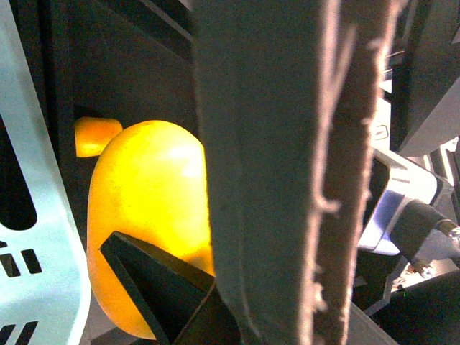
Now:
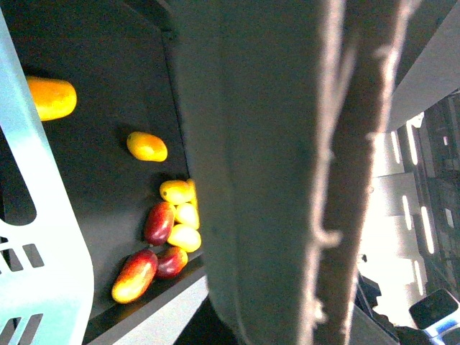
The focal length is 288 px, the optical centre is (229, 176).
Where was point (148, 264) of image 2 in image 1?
hidden
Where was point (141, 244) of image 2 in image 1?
hidden
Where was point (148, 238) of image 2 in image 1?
hidden
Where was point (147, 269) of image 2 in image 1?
hidden
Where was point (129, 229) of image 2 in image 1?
hidden
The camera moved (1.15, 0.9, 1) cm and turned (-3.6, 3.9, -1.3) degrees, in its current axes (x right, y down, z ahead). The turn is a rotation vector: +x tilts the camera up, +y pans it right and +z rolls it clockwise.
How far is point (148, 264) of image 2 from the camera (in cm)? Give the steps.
In image 1: hidden, so can't triangulate
Estimated depth ~ 51.5 cm
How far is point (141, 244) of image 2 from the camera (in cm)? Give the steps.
In image 1: hidden, so can't triangulate
Estimated depth ~ 59.2 cm
